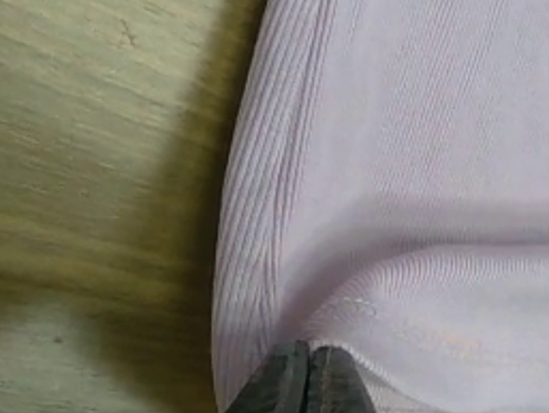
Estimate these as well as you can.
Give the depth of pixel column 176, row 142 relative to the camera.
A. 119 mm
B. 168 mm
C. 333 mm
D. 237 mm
B. 168 mm
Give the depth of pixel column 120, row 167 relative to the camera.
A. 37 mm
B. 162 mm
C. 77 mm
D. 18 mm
B. 162 mm
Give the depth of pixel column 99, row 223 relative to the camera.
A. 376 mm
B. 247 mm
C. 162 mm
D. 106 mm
C. 162 mm
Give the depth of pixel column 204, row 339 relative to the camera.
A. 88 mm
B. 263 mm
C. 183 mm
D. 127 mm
C. 183 mm
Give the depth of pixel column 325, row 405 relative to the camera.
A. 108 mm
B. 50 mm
A. 108 mm
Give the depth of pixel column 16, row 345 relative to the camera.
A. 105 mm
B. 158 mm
B. 158 mm
